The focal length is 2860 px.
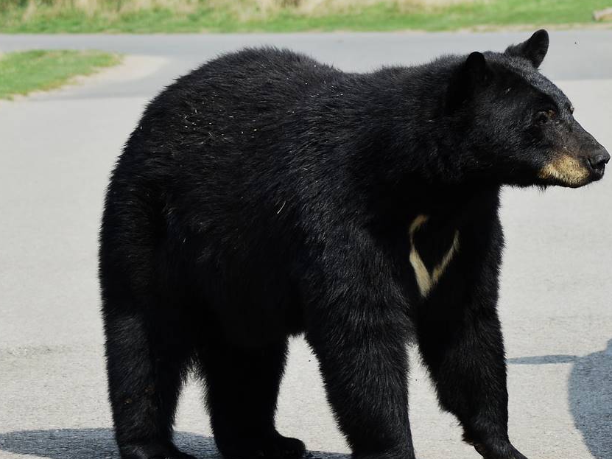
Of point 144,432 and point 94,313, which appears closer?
point 144,432

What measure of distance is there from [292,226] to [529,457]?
1.82 metres

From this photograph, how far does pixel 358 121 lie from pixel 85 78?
40.8 meters

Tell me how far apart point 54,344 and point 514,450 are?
596 centimetres

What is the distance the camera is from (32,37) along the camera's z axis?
75516mm

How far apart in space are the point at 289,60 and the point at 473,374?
1.69 metres

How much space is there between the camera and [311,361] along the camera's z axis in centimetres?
1626

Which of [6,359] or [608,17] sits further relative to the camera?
[608,17]

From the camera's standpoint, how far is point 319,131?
1107cm

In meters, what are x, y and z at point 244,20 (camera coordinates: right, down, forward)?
(-1.70, -5.83, 79.63)

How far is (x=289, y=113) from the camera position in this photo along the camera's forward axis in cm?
1145

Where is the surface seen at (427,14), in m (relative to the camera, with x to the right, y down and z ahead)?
(3.28, -5.81, 77.24)

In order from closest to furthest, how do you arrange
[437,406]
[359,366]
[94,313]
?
1. [359,366]
2. [437,406]
3. [94,313]

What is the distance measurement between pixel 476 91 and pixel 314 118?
35.7 inches

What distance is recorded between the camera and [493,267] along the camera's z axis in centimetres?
1135

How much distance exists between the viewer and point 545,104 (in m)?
10.6

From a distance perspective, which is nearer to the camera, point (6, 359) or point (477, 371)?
point (477, 371)

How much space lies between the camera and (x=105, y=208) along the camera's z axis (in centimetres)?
1244

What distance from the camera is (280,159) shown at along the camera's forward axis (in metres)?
11.2

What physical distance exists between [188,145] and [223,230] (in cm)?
53

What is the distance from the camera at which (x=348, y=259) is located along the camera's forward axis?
10.6 meters

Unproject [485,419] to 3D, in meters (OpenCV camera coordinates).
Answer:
(0.73, 0.77, 11.58)

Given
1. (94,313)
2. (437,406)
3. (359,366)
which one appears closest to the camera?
(359,366)
